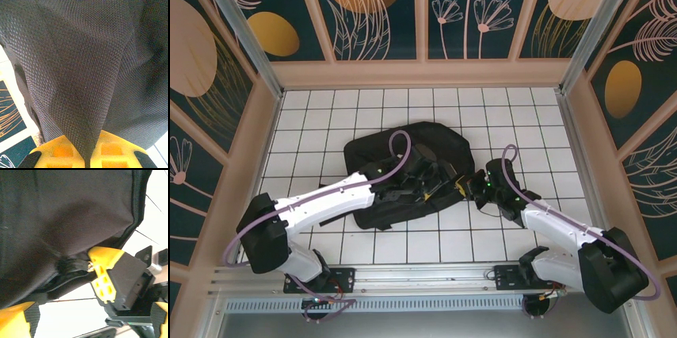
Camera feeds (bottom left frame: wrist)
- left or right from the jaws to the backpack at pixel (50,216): left
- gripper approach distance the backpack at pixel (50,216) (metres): 0.083
